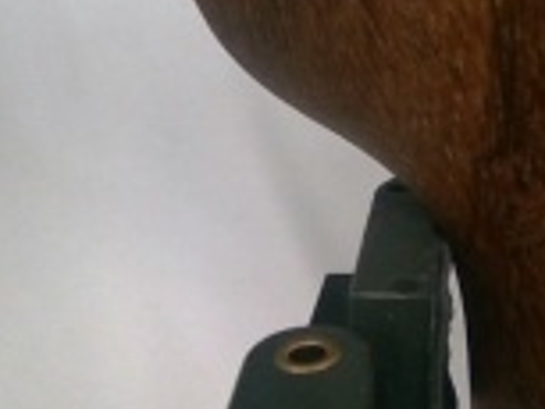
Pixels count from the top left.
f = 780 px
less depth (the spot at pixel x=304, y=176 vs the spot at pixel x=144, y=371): The spot at pixel x=144, y=371.
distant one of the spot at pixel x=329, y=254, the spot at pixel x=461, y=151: The spot at pixel x=329, y=254.
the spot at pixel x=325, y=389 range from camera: 6.0 centimeters.
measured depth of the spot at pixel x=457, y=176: 7.2 centimeters.
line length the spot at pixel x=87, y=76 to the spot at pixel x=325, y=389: 21.6 centimeters.
